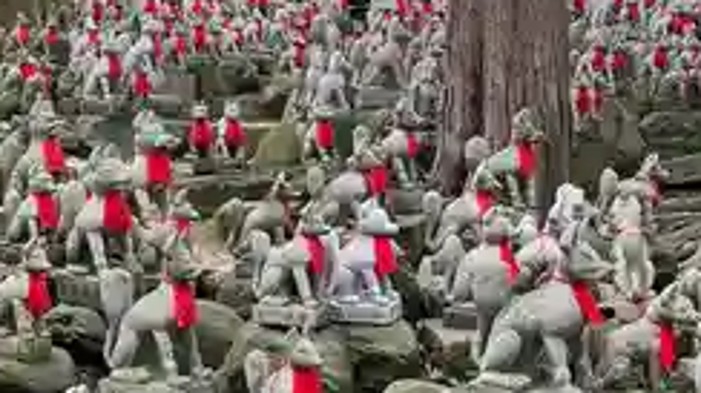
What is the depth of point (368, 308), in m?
6.629
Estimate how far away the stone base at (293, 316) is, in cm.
628.1
